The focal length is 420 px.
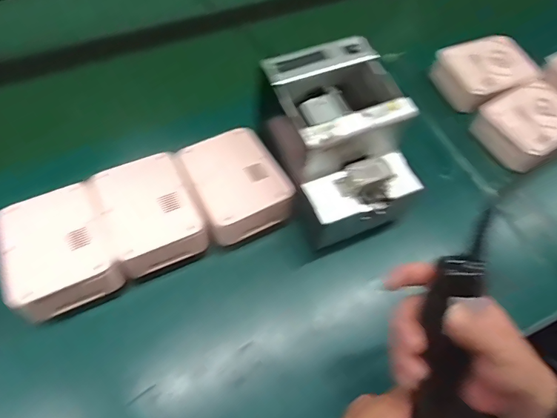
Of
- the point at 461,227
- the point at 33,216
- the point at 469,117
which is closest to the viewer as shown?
the point at 33,216

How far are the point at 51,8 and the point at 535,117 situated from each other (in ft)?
2.698

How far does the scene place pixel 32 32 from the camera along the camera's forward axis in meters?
0.760

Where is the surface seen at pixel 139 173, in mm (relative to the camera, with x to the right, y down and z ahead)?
(-161, -41, 480)

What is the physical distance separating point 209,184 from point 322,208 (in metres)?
0.133

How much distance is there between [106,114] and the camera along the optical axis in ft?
1.954

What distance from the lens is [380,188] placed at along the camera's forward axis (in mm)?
453

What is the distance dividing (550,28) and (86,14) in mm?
1238

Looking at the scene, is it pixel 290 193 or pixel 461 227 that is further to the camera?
pixel 461 227

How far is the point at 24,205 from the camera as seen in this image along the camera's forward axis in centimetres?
44.2

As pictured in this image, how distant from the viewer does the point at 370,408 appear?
1.148 ft

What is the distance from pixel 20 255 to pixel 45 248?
2.4 cm

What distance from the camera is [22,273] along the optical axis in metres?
0.402

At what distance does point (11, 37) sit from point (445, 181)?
0.785 meters

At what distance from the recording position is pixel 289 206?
49.8 centimetres

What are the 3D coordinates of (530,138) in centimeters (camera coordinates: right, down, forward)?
(33.6, -9.4, 56.3)

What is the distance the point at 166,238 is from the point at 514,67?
561 mm

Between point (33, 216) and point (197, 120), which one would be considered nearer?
point (33, 216)

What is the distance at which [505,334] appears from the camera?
30.7 centimetres

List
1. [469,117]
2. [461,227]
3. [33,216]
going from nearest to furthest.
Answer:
[33,216], [461,227], [469,117]

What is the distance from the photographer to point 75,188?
1.518 feet

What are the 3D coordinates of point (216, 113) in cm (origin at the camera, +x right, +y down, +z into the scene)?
(-9.0, -13.7, 59.9)

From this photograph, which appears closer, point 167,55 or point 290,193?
point 290,193
